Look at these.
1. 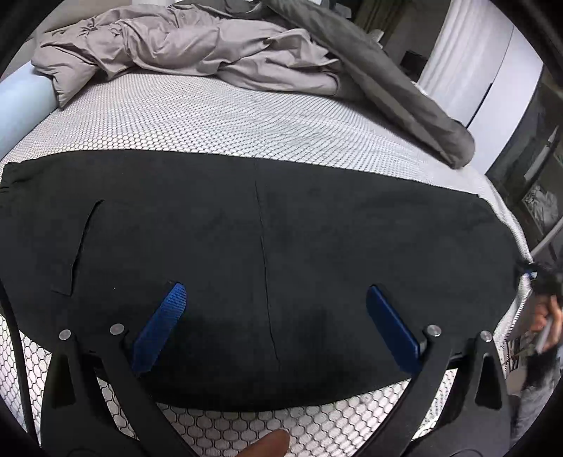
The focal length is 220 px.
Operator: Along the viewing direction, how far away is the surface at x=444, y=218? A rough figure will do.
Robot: 29 centimetres
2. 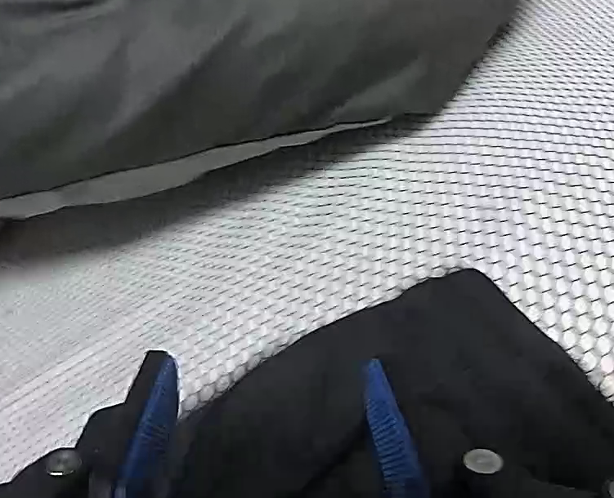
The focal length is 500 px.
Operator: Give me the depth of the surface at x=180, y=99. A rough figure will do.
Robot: 34 centimetres
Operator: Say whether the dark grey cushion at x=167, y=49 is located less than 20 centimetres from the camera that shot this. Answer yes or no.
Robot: no
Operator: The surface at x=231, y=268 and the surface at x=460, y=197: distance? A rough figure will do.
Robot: 17 centimetres
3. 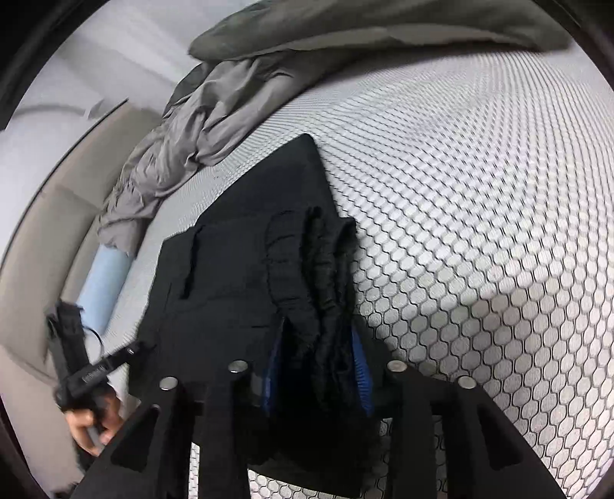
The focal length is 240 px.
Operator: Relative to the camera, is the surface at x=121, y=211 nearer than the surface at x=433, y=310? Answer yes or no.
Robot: no
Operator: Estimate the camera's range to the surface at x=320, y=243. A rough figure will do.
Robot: 16 centimetres
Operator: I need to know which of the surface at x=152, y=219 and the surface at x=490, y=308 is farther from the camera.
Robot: the surface at x=152, y=219
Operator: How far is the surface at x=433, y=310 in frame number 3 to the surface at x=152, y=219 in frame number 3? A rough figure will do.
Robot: 87 centimetres
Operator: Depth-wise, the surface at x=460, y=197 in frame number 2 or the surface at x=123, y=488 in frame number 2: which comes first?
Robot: the surface at x=123, y=488 in frame number 2
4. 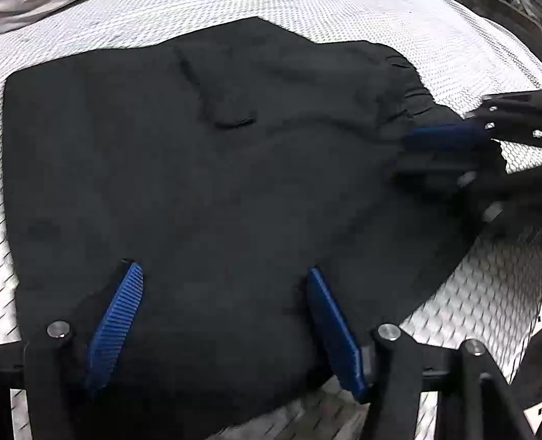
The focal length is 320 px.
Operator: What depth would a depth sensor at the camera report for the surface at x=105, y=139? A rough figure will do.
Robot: 17 centimetres
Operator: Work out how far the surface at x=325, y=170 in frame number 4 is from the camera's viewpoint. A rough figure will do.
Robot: 18 centimetres
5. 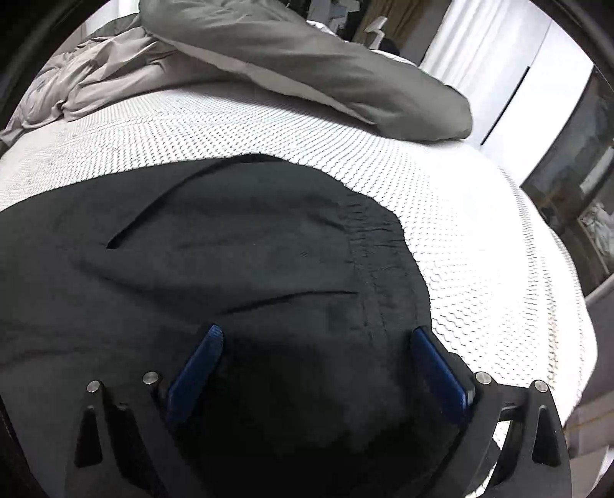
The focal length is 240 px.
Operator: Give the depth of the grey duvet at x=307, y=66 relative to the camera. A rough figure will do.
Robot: 28 centimetres
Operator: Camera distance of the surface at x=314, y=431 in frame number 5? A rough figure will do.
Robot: 8 centimetres
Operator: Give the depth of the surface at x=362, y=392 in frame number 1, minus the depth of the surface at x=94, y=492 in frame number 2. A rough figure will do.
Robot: 5 centimetres
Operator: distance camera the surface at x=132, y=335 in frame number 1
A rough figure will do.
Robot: 6 centimetres
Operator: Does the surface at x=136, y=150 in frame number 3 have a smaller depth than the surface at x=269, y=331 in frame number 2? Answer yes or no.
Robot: no
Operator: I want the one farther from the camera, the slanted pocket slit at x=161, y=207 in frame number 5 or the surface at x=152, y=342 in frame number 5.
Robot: the slanted pocket slit at x=161, y=207 in frame number 5
